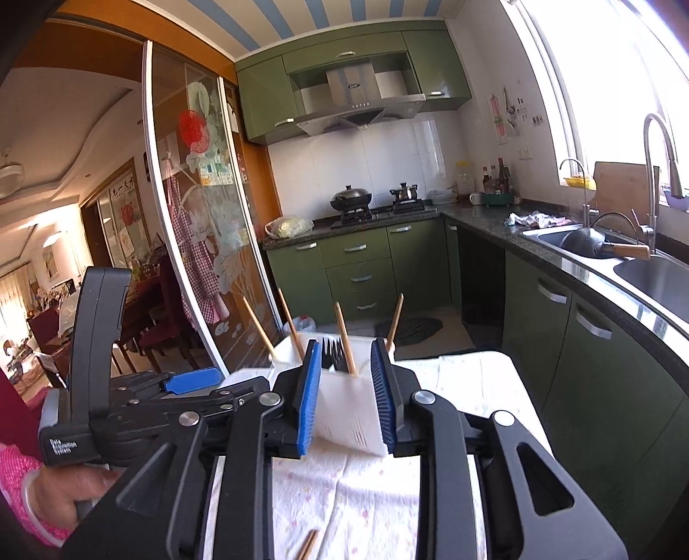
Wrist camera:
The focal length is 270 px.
What distance separates the point at [429, 81] from the camera? Say it as you would aloud.
Answer: one hundred forty-six centimetres
I wonder if the point at [358, 244] is further away from the camera than the point at [501, 390].
Answer: yes
Is the point at [278, 365] more distant from the camera than 50 centimetres?
Answer: no
closest to cam between the point at [265, 208] and the point at [395, 421]?
Answer: the point at [395, 421]
